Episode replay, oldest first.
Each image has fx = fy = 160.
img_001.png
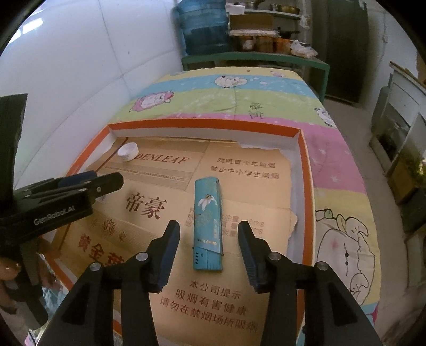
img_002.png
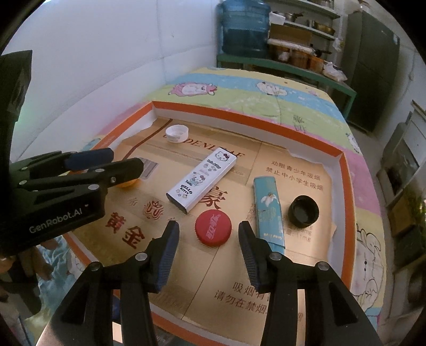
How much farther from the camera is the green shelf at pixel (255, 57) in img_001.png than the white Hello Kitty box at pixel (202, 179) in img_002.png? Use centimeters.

48.2 cm.

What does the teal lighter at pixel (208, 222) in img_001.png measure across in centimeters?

2.3 cm.

